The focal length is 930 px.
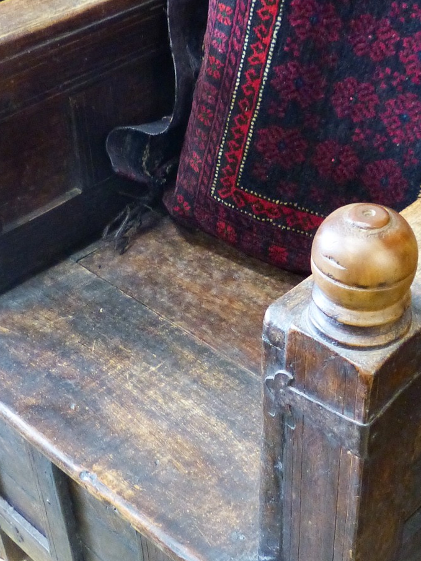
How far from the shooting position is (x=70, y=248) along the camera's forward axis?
4.05 ft

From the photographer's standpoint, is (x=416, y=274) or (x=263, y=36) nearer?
(x=416, y=274)

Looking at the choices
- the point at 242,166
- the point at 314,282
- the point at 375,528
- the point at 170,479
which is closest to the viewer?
the point at 314,282

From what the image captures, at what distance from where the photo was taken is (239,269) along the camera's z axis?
3.80 ft

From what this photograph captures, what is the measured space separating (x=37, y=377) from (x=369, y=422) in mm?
516

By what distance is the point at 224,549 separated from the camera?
85 centimetres

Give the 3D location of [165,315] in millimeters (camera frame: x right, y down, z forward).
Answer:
(-53, 42, 1109)

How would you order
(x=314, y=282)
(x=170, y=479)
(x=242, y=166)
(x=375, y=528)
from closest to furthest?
(x=314, y=282)
(x=375, y=528)
(x=170, y=479)
(x=242, y=166)

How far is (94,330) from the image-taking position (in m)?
1.10

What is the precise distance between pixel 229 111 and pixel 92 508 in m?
0.49

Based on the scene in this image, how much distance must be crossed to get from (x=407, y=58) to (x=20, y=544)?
2.81 feet

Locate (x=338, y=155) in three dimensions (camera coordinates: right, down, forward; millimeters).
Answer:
(138, -135, 1015)

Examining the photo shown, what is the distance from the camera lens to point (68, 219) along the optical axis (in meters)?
1.21

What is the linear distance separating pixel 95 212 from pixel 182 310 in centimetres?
22

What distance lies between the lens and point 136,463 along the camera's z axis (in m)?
0.94

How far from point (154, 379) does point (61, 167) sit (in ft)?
1.04

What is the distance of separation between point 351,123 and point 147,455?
0.41 metres

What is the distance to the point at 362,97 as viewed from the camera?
3.21 feet

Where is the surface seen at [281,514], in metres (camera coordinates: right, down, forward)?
(0.06, 0.19, 0.76)

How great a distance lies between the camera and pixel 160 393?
1011mm

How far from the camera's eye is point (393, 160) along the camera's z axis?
977mm

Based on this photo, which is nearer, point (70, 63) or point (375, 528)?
point (375, 528)
